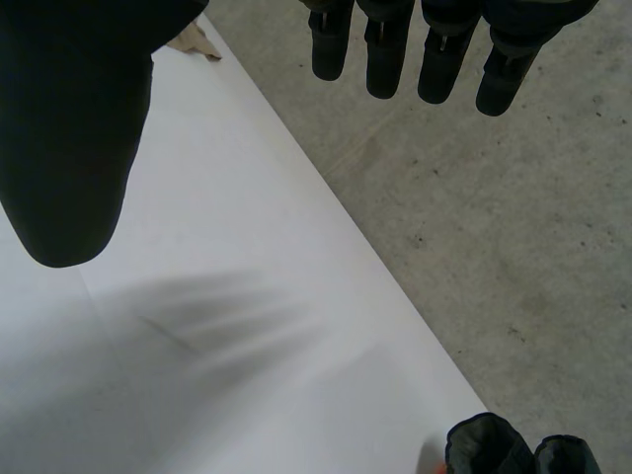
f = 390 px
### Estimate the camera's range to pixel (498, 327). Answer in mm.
612

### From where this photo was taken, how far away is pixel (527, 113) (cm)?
59.6

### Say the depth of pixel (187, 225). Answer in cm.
32.3

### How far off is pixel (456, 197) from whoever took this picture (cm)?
64.3

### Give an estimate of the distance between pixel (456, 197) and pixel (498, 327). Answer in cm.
21.8

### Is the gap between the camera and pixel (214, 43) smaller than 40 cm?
no

